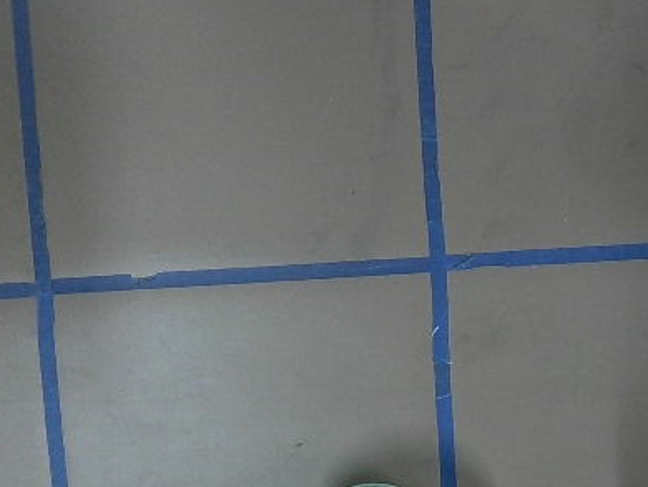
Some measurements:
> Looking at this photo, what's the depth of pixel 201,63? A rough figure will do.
491 millimeters
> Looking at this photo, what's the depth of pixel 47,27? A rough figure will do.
500 millimeters
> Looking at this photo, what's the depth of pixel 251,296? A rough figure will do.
491 millimeters
